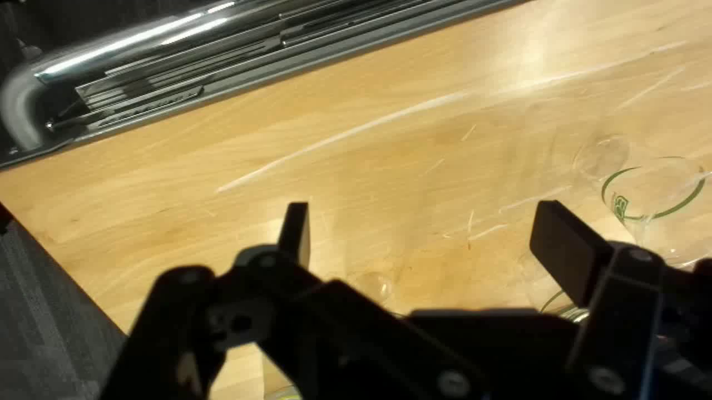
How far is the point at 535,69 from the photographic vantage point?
345 millimetres

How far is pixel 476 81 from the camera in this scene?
0.343 meters

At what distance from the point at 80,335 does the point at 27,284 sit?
280 mm

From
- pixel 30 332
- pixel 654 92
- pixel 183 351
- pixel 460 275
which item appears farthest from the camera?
pixel 30 332

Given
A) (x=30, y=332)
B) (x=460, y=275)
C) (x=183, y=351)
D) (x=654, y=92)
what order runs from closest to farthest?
1. (x=183, y=351)
2. (x=654, y=92)
3. (x=460, y=275)
4. (x=30, y=332)

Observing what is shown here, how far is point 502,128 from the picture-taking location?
0.370 meters

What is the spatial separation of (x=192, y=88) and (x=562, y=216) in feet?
0.934

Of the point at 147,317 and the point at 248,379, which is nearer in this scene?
the point at 147,317

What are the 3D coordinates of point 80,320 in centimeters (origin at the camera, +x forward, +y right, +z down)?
(151.3, -102.4, 44.3)

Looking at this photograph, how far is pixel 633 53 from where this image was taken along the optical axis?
0.350m

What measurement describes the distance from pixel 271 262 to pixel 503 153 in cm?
32.4

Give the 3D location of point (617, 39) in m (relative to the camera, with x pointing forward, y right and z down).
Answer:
(0.342, 0.217, -0.136)

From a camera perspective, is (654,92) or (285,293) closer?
(285,293)

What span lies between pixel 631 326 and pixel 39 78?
1.271ft

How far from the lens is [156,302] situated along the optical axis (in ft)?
0.313

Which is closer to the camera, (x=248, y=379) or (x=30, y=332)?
(x=248, y=379)

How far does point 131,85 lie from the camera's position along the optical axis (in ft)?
1.050

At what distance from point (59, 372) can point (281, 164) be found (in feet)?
5.995

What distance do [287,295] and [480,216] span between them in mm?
355

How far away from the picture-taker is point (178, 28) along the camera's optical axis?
306 millimetres

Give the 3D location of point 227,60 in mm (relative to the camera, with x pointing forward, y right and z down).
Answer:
(320, -101, -110)

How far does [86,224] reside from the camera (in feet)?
1.177

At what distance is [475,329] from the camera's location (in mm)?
89
